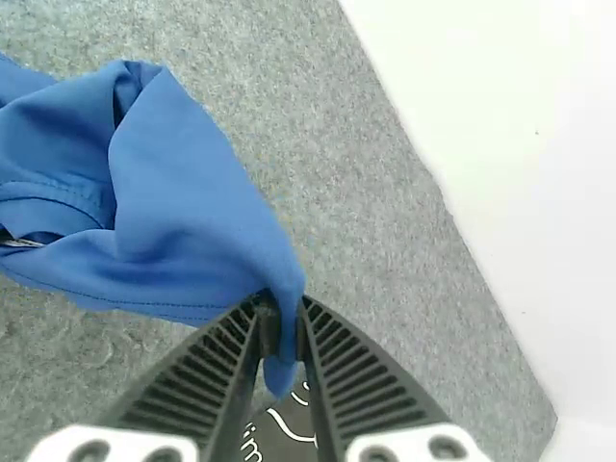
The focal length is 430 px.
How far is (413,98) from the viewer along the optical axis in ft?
1.59

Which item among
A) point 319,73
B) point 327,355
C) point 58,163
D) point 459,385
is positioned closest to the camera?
point 327,355

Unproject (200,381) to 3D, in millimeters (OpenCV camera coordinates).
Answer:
(-24, 32, 91)

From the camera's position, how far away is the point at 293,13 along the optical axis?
427 mm

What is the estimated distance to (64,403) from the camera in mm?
278

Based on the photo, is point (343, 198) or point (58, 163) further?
point (343, 198)

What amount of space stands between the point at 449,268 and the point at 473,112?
0.18 m

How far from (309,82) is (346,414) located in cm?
39.0

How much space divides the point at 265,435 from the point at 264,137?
0.25 metres

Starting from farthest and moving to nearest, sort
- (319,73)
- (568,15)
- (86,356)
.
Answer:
(319,73) > (568,15) > (86,356)

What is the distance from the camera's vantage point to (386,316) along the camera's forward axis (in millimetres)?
452

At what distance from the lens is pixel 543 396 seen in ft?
2.00

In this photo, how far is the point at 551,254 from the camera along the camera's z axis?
0.50 meters

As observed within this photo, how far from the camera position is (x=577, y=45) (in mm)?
366

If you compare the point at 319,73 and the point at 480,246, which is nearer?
the point at 319,73

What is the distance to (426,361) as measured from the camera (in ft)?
1.58

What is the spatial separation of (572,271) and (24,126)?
1.714ft

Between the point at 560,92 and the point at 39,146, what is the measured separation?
40.8 cm

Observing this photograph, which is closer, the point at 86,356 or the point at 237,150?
the point at 86,356

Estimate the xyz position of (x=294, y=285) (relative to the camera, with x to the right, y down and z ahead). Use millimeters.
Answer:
(-7, 16, 129)

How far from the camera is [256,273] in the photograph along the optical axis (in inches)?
5.20

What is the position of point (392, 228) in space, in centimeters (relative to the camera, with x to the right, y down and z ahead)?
(8.2, -0.3, 47.5)

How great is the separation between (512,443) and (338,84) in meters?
0.49
